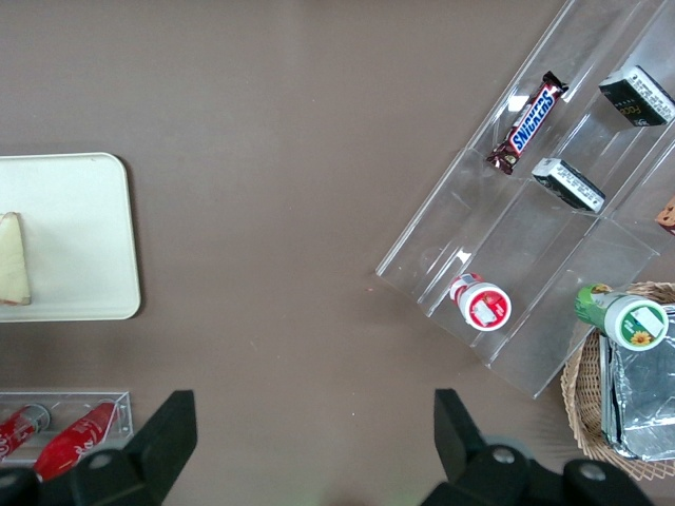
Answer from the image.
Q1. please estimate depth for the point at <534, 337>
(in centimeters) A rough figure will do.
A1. Around 58 cm.

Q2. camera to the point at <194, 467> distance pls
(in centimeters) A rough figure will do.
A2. Maybe 70 cm.

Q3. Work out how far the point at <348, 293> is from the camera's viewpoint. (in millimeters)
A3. Depth: 628 mm.

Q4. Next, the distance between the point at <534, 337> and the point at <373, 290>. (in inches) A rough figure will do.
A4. About 9 in.

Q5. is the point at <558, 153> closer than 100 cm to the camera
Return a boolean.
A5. True

